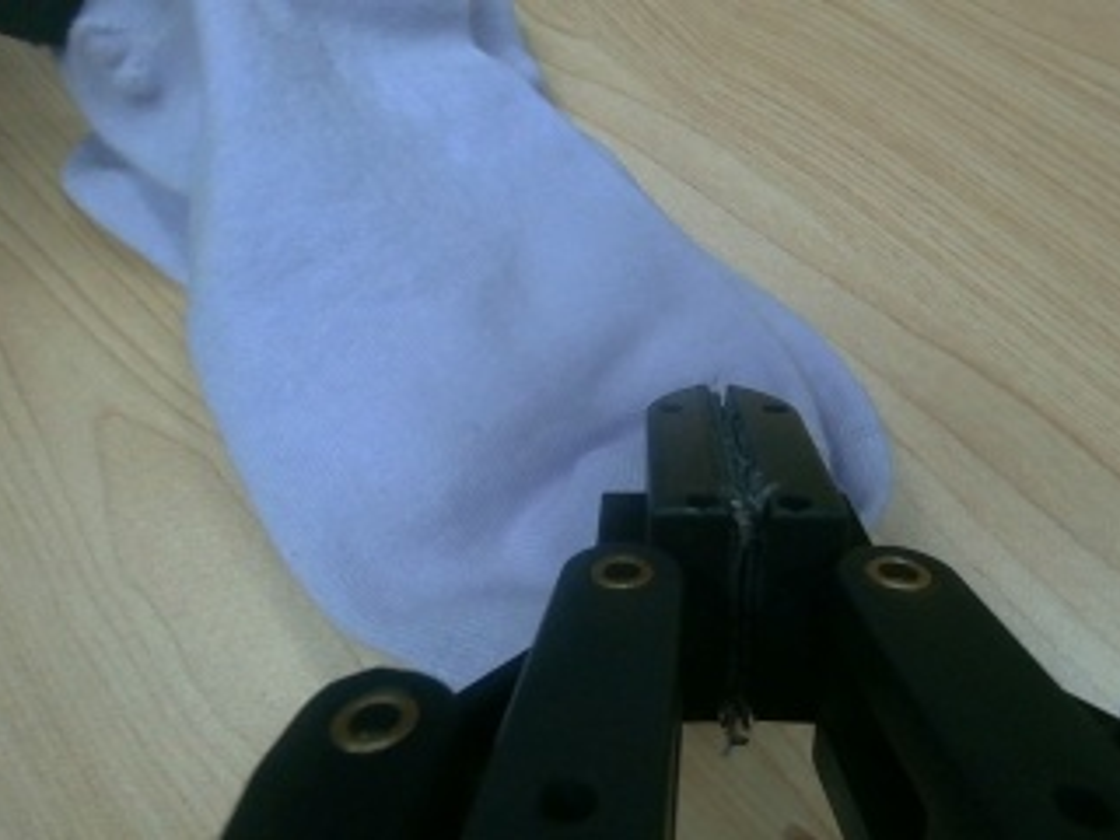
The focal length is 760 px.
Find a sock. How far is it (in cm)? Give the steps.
Location: (456, 302)
Edges: (216, 414), (627, 175)
Size in pixels = √((627 - 216)² + (414 - 175)²) = 475 px
Actual size ≈ 7.0 cm
Distance = focal length × actual size / size in pixels = 760 × 7.0 / 475 = 11.2 cm
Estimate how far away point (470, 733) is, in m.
0.06
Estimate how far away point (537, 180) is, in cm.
11.8
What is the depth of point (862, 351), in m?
0.15
